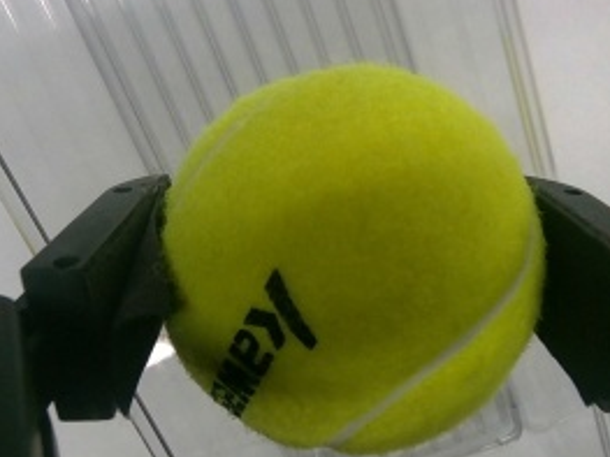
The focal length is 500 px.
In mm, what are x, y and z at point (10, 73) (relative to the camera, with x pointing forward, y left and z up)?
(155, 89, 47)

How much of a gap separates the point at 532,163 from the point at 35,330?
15.3 cm

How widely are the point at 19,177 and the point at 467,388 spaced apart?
152 millimetres

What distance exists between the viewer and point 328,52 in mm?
156

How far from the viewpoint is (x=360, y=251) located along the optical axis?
7.3 cm

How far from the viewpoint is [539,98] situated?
161mm

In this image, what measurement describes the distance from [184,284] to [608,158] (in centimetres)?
15.3

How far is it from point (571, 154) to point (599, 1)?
0.05 metres

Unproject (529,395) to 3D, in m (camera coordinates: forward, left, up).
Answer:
(0.191, -0.088, -0.065)

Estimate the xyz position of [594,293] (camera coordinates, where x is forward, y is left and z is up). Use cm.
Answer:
(8.1, -4.8, -1.1)

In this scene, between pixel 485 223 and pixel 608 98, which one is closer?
pixel 485 223

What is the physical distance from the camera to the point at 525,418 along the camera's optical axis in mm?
193

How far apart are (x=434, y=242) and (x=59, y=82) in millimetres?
134

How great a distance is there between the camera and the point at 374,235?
7.3cm

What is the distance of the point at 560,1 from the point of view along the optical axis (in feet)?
0.50

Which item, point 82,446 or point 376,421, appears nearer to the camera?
point 376,421

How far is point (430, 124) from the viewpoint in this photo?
0.08 m

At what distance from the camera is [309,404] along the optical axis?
7.8 cm

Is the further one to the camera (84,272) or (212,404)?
(212,404)

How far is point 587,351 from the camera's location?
8.3cm

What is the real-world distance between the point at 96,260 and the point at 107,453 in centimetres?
14.9

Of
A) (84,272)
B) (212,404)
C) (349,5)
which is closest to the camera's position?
(84,272)

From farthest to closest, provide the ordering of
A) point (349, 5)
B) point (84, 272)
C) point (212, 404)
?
point (212, 404)
point (349, 5)
point (84, 272)
